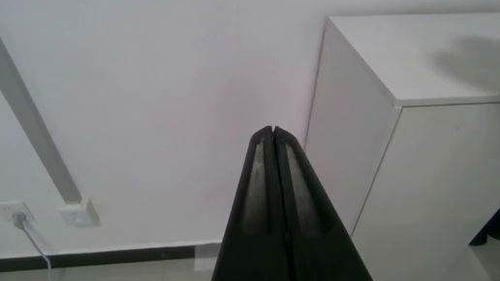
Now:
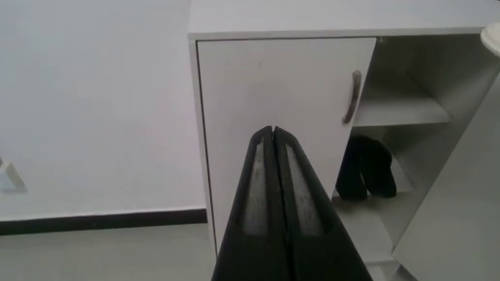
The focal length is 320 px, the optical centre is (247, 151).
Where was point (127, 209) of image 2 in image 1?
[200, 240]
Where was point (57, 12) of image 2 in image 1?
[172, 49]
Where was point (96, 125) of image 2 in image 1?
[188, 161]
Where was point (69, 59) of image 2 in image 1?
[174, 97]
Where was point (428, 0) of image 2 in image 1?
out of view
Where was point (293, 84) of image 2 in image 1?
[483, 147]
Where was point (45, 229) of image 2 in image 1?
[113, 260]
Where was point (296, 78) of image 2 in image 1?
[489, 141]
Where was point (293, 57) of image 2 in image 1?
[497, 121]
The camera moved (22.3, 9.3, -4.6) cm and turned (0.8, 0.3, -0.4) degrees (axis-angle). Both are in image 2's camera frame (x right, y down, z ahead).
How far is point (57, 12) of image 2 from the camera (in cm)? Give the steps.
Same point in image 1: (172, 49)
Lens distortion: small
Without the rotation = (172, 49) rotated by (-0.8, -0.3, 0.4) degrees = (171, 53)
Disparity in x = 171 - 57 = 114 px
Pixels from centre = 171 - 247 = -76 px
Depth = (focal length * move right - pixels from centre * move ahead) / disparity = (320 * 22.3 - (-76) * (-4.6)) / 114 = (7136 - 349.6) / 114 = 6786.4 / 114 = 59.5 cm
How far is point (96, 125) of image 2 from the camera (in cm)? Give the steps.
Same point in image 1: (188, 161)
Lens distortion: small
Without the rotation = (188, 161) rotated by (-0.8, -0.3, 0.4) degrees = (186, 165)
Disparity in x = 186 - 96 = 90 px
Pixels from centre = 186 - 247 = -61 px
Depth = (focal length * move right - pixels from centre * move ahead) / disparity = (320 * 22.3 - (-61) * (-4.6)) / 90 = (7136 - 280.6) / 90 = 6855.4 / 90 = 76.2 cm
